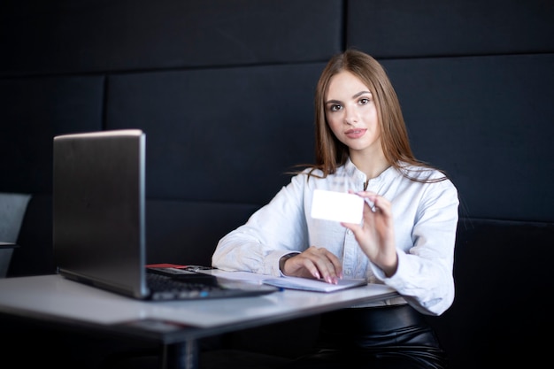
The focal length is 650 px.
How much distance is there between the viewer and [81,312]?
3.62ft

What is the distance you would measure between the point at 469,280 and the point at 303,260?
0.70 m

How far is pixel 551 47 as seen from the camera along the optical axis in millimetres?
2021

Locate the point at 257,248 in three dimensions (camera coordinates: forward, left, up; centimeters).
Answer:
(182, 6, -18)

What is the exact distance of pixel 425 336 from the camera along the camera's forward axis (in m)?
1.68

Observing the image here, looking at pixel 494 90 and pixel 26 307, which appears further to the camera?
pixel 494 90

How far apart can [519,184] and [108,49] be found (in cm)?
191

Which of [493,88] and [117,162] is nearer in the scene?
[117,162]

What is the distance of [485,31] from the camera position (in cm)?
212

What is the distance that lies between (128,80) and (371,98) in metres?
1.39

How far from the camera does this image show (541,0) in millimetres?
2043

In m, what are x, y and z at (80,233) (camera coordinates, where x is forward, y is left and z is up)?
(1.38, 0.42, -0.10)

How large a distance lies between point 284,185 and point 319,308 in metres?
1.31

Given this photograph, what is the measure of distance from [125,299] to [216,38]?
1.68m

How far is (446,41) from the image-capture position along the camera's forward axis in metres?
2.18

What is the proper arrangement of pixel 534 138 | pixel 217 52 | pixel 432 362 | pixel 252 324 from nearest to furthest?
pixel 252 324
pixel 432 362
pixel 534 138
pixel 217 52

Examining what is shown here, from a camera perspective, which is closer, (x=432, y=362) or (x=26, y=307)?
(x=26, y=307)

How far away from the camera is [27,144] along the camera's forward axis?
10.3 ft

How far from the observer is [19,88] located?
10.4 feet

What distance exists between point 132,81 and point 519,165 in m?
1.68

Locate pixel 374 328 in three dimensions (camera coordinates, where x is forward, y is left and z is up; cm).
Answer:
(166, -25, -37)

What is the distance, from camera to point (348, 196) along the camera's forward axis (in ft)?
4.36

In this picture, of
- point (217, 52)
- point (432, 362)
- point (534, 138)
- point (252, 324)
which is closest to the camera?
point (252, 324)
